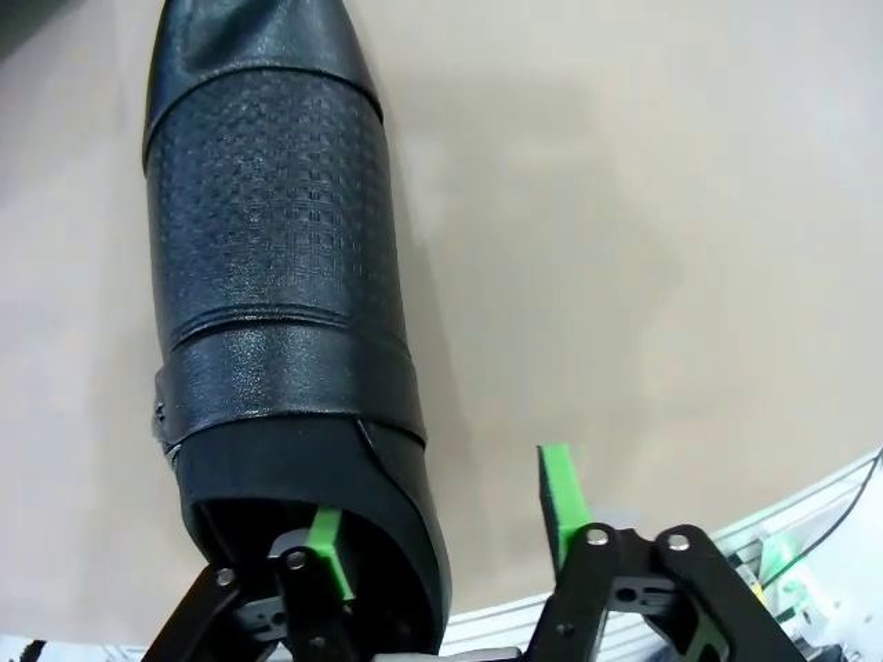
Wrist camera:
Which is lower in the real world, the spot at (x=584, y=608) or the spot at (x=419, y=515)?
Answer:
The spot at (x=419, y=515).
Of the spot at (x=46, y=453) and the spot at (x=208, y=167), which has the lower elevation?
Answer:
The spot at (x=46, y=453).
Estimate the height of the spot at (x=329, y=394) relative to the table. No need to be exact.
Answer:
3 in.
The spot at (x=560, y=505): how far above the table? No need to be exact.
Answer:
4 in.
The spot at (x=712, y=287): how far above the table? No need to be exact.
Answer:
0 in.
